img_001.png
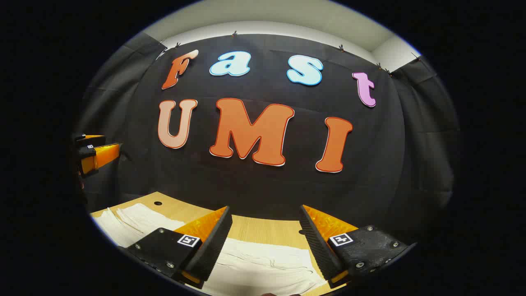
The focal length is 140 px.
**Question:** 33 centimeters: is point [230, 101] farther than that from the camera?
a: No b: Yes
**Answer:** b: Yes

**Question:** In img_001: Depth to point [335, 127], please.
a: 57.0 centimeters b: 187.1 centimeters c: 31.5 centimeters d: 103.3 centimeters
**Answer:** a: 57.0 centimeters

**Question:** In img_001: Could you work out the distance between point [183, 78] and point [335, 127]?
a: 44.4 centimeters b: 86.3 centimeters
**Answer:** b: 86.3 centimeters

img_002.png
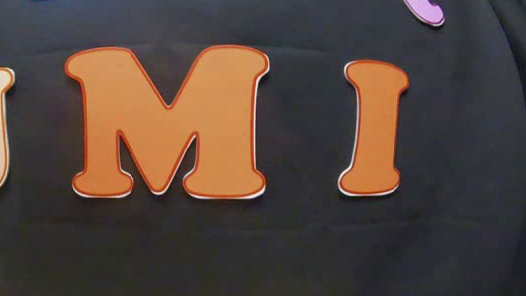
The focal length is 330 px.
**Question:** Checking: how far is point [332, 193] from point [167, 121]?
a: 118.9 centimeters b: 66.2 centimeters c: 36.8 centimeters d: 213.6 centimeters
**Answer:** c: 36.8 centimeters

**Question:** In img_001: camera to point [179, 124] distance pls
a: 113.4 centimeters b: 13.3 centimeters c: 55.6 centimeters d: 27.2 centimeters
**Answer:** c: 55.6 centimeters

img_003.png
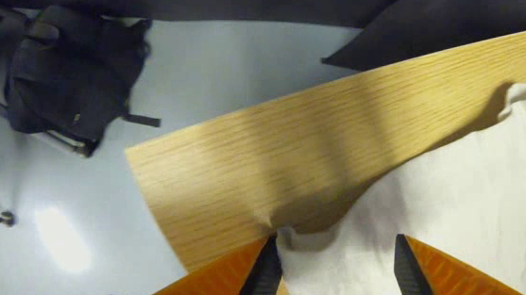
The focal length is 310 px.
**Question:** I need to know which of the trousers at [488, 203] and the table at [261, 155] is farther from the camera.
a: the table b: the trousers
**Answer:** b: the trousers

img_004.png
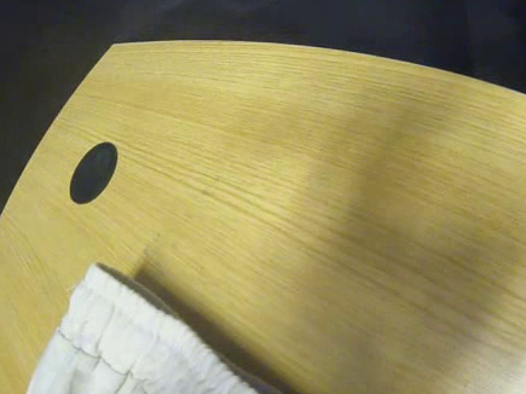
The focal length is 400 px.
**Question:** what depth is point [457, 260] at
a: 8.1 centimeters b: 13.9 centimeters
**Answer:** b: 13.9 centimeters

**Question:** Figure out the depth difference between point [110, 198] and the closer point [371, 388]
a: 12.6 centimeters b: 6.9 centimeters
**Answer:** a: 12.6 centimeters

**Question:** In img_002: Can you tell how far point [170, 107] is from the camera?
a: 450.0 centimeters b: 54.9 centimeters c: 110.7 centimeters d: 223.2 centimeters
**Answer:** b: 54.9 centimeters

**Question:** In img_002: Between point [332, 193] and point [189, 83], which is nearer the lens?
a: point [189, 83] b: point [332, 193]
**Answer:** a: point [189, 83]

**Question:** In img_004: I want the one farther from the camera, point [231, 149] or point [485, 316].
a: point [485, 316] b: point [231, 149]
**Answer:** b: point [231, 149]

